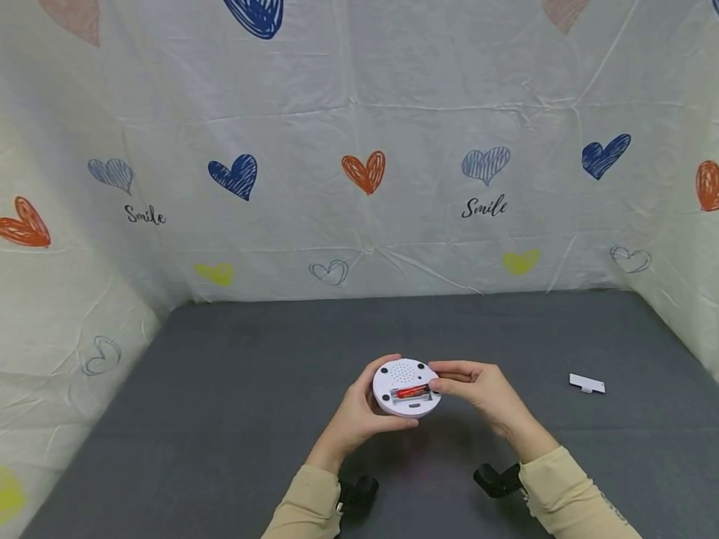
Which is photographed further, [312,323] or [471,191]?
[312,323]

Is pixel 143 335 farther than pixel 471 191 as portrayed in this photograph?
Yes

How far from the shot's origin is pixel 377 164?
0.605m

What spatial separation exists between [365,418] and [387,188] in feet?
1.314

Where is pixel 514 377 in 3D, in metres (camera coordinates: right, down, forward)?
(0.264, 0.202, 0.604)

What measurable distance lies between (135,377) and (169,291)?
0.706ft

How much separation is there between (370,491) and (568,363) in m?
0.402

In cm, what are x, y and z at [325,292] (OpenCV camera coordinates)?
(-7.2, 5.6, 80.5)

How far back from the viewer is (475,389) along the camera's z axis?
0.440 m

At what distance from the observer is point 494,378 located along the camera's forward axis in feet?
1.464

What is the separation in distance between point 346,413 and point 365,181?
15.46 inches

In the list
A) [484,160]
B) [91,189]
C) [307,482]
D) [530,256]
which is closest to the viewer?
[307,482]

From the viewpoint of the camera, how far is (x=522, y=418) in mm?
400

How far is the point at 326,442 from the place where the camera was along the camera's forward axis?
0.445 metres

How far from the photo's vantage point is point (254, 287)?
2.627ft

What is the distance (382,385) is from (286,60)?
489 millimetres

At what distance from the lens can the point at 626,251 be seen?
2.299ft

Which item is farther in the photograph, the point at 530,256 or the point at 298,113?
the point at 530,256

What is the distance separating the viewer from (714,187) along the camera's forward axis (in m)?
0.491

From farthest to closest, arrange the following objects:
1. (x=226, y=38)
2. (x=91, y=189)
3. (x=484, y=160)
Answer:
(x=91, y=189)
(x=484, y=160)
(x=226, y=38)

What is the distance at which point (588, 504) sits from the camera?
1.128ft

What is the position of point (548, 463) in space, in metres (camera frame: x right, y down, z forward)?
(0.197, 0.223, 0.367)

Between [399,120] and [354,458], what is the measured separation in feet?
1.806
